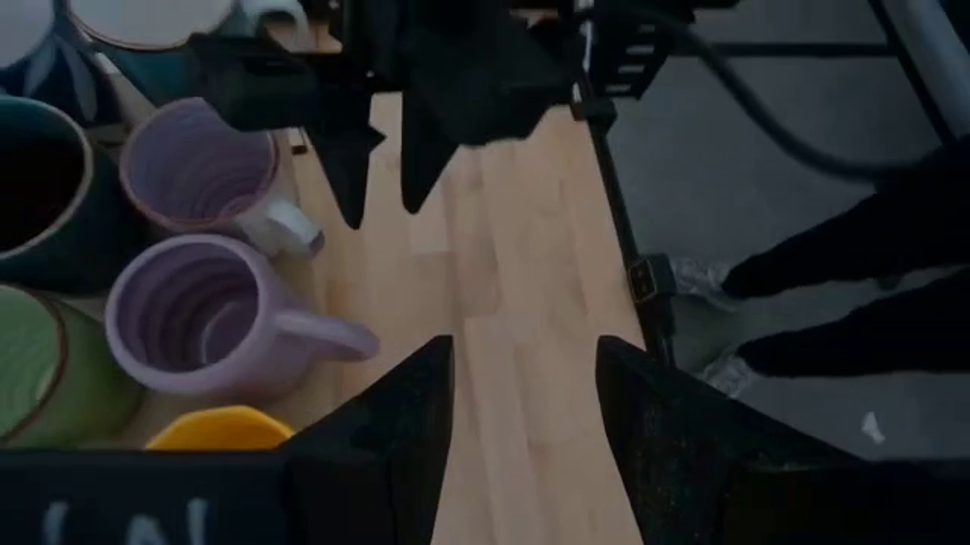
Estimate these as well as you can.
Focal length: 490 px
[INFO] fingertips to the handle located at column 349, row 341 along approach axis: 150 mm.
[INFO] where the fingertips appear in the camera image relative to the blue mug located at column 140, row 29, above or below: Below.
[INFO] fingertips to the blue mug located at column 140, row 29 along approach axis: 224 mm.
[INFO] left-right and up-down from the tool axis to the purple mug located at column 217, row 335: 198 mm to the left, then 97 mm down.
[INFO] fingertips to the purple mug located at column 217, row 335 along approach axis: 205 mm.
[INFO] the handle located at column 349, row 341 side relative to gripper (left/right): Left.
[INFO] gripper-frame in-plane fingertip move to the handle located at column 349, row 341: 89 mm to the left, then 73 mm down.
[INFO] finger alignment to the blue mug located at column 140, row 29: 218 mm to the left, then 95 mm up.
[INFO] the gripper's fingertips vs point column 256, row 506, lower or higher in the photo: Higher.
